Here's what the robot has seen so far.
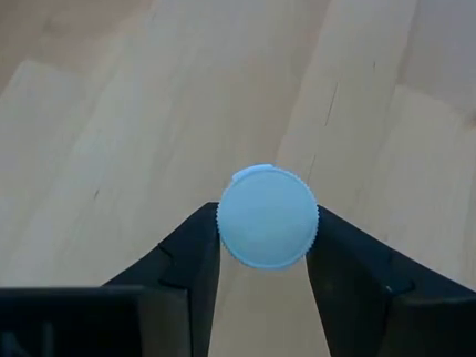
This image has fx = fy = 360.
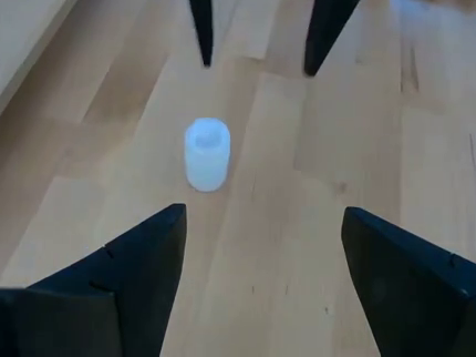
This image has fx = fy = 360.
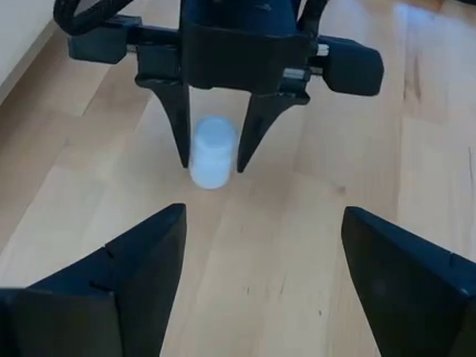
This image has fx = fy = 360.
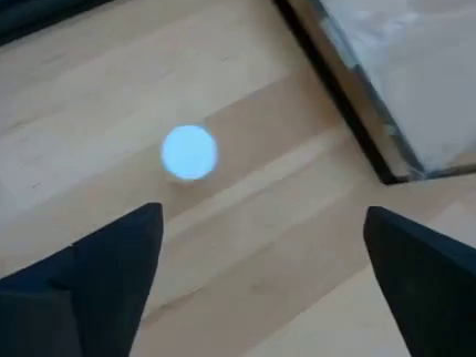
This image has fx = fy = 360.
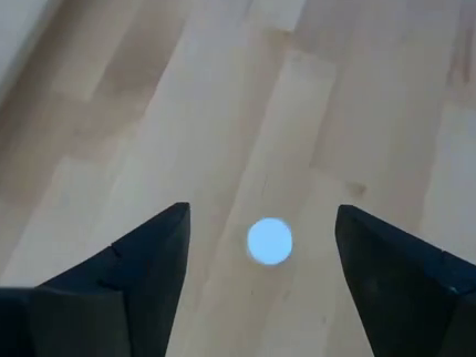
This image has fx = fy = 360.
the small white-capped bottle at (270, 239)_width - 3 cm.
